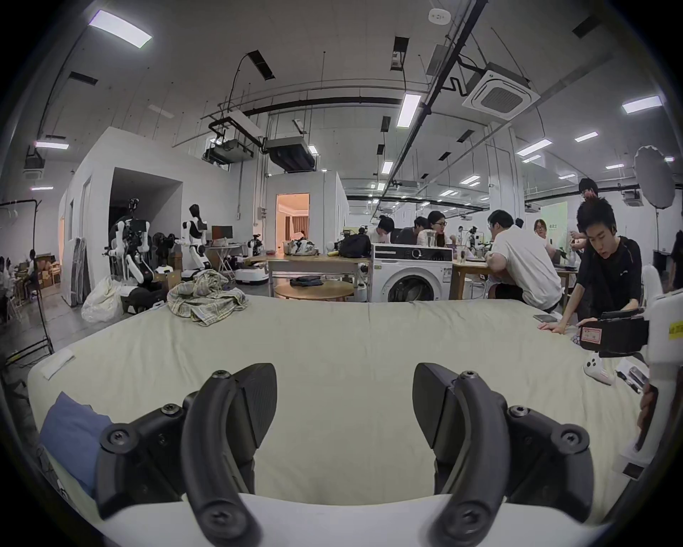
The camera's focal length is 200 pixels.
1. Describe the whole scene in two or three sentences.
A gripper with dark jaws reaches over a bed-like surface covered with a pale green sheet, with some fabric lying on it. Behind it is a large, brightly lit workshop with exposed ceiling pipes, humanoid robots on the left and a front-loading washing machine in the middle. Several people are gathered around tables on the right.
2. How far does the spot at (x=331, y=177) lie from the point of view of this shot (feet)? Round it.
~20 ft
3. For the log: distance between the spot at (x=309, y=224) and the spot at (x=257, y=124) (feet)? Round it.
~12 ft
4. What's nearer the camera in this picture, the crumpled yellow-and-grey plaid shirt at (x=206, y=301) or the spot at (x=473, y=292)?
the crumpled yellow-and-grey plaid shirt at (x=206, y=301)
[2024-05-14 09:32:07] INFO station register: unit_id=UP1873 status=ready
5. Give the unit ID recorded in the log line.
The unit ID in the log line is UP1873.
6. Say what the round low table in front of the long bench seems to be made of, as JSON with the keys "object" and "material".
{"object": "round low table", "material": "wood"}
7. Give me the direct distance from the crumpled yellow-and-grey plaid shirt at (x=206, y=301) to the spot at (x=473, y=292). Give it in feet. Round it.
~9 ft
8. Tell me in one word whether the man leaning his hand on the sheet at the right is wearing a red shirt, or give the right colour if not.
Black
